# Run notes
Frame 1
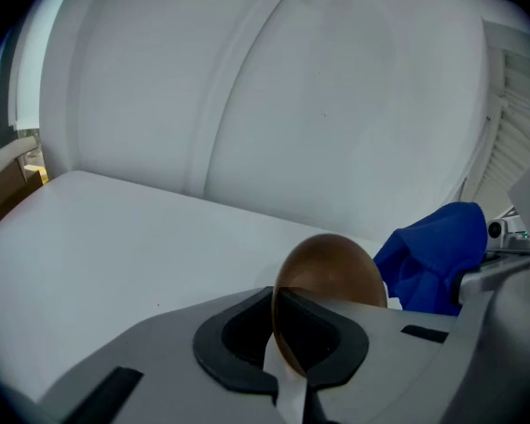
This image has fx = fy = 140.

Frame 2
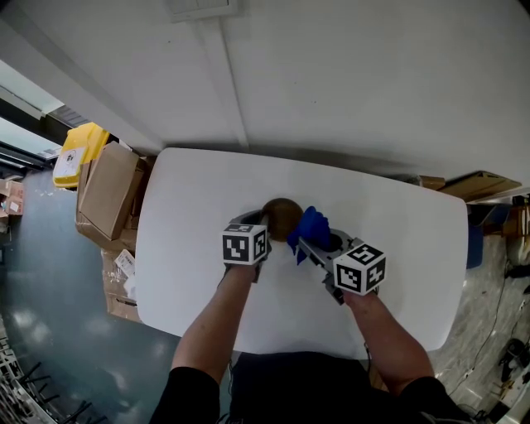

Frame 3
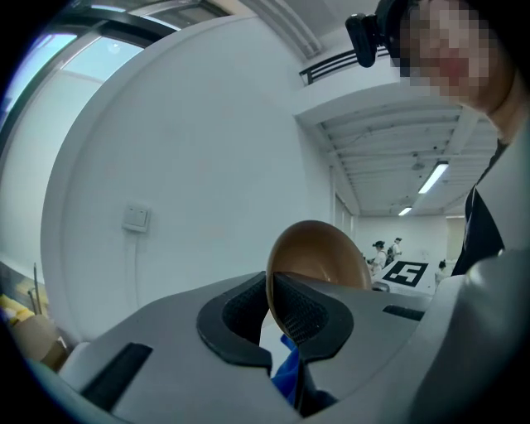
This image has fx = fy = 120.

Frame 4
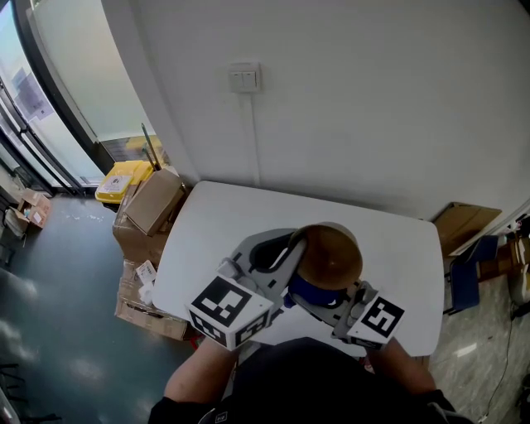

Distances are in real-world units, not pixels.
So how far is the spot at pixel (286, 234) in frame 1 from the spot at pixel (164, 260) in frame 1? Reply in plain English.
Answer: Straight-line distance, the spot at pixel (286, 234) in frame 1 to the spot at pixel (164, 260) in frame 1: 0.200 meters.
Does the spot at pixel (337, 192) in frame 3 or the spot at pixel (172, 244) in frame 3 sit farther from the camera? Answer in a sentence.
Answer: Ranking the spot at pixel (337, 192) in frame 3 and the spot at pixel (172, 244) in frame 3 by depth, the farther comes out as the spot at pixel (337, 192) in frame 3.
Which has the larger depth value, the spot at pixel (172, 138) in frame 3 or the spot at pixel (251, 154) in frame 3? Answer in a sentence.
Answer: Measured from the camera, the farther of the spot at pixel (172, 138) in frame 3 and the spot at pixel (251, 154) in frame 3 is the spot at pixel (251, 154) in frame 3.
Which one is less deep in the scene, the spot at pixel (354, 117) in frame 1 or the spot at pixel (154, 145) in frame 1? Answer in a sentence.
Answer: Measured from the camera, the closer of the spot at pixel (354, 117) in frame 1 and the spot at pixel (154, 145) in frame 1 is the spot at pixel (154, 145) in frame 1.
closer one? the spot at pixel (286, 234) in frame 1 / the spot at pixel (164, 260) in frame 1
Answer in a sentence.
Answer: When the spot at pixel (286, 234) in frame 1 and the spot at pixel (164, 260) in frame 1 are compared by distance to the camera, the closer is the spot at pixel (164, 260) in frame 1.
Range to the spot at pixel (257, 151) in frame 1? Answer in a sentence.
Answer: The depth at the spot at pixel (257, 151) in frame 1 is 0.241 meters.
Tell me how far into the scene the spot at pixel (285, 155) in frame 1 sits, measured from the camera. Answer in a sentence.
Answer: The z-distance from the camera to the spot at pixel (285, 155) in frame 1 is 0.257 meters.
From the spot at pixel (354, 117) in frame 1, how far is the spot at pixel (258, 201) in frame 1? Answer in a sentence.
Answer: The spot at pixel (354, 117) in frame 1 and the spot at pixel (258, 201) in frame 1 are 0.271 meters apart.
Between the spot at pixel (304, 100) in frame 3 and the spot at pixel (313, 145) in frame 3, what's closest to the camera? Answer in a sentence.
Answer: Between the spot at pixel (304, 100) in frame 3 and the spot at pixel (313, 145) in frame 3, the lens is nearest to the spot at pixel (304, 100) in frame 3.
